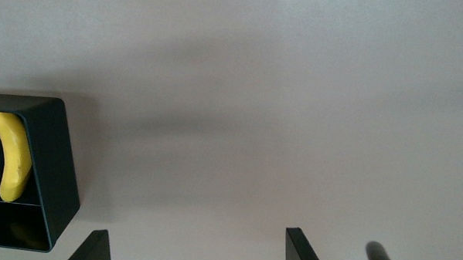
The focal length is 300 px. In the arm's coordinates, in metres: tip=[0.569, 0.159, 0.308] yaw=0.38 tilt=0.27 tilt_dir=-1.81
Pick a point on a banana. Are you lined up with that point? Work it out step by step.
Banana: at (10, 129)
Where the gripper would land: (240, 97)
Error right in the image ≈ -0.361 m
Error up in the image ≈ -0.050 m
Image right, in the arm's axes = (cos(yaw), sin(yaw)) = (cos(0.38), sin(0.38)) = (0.929, 0.371)
Image up, in the arm's axes = (-sin(yaw), cos(yaw)) = (-0.371, 0.929)
Move = error right · image right + error up · image up = -0.361 · (0.929, 0.371) + (-0.050) · (-0.371, 0.929) = (-0.317, -0.180) m
Target = tip + move = (0.569, 0.159) + (-0.317, -0.180) = (0.252, -0.021) m
Distance to move = √((-0.317)² + (-0.180)²) = 0.365 m
Lined up (within 0.02 m)? 0.365 ≥ 0.02, so no
